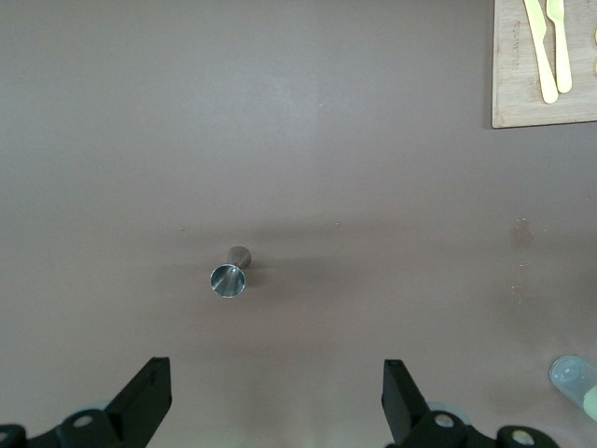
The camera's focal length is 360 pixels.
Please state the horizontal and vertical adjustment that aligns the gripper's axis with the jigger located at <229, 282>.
9.2 centimeters left, 4.4 centimeters down
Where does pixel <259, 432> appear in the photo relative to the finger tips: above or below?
below
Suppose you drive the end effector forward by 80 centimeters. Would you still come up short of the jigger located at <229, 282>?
nope
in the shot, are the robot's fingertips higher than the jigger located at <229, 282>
nope
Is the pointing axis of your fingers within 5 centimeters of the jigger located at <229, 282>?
nope
